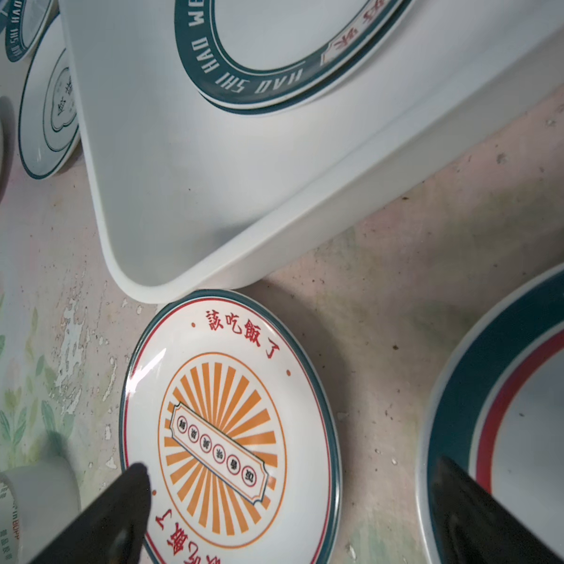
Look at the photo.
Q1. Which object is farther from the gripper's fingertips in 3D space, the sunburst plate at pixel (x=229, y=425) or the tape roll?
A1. the tape roll

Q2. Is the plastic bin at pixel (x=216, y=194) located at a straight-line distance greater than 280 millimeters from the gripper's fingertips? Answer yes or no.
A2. no

